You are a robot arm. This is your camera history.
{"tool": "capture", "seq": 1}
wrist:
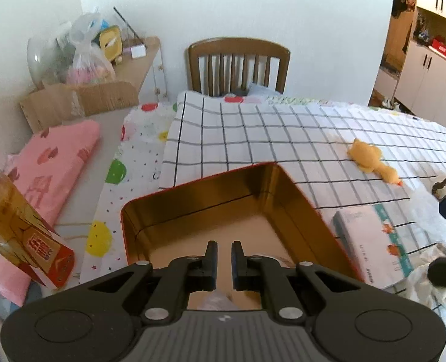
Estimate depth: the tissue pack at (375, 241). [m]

0.227 m

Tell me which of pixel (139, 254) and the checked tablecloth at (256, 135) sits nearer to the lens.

pixel (139, 254)

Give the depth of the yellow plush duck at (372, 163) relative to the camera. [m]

0.332 m

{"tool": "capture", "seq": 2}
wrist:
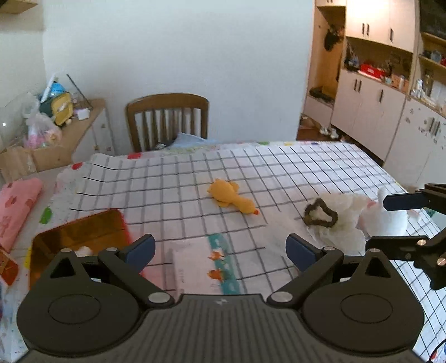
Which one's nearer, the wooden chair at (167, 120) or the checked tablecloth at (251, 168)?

the checked tablecloth

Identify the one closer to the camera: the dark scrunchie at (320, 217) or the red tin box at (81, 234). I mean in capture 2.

the red tin box

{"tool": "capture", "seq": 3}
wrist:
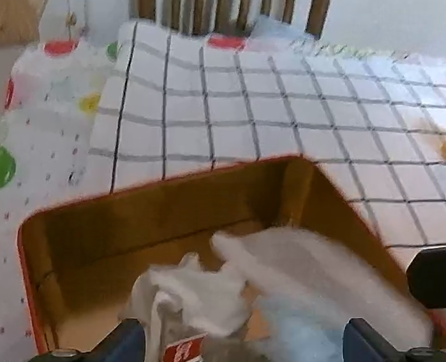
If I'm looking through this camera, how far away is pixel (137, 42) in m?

0.461 m

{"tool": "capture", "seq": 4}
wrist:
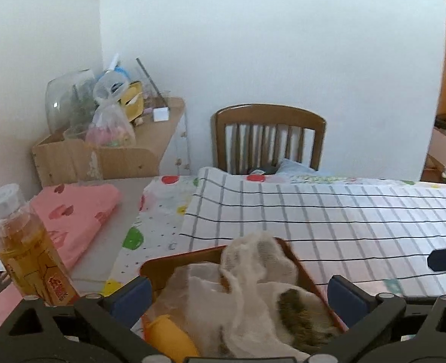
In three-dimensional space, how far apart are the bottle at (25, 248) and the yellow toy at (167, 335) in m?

0.170 m

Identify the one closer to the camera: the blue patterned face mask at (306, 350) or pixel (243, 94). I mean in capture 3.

the blue patterned face mask at (306, 350)

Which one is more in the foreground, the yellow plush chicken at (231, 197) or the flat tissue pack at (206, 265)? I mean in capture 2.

the flat tissue pack

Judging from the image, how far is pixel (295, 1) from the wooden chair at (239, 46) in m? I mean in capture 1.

0.393 m

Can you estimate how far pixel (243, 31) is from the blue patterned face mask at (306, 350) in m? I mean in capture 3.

0.996 m

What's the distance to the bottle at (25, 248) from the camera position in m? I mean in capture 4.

0.232 m

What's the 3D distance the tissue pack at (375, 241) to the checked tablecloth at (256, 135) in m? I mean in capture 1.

0.266 m

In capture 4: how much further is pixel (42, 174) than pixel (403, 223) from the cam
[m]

0.178 m

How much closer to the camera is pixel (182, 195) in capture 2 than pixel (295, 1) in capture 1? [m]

0.370 m

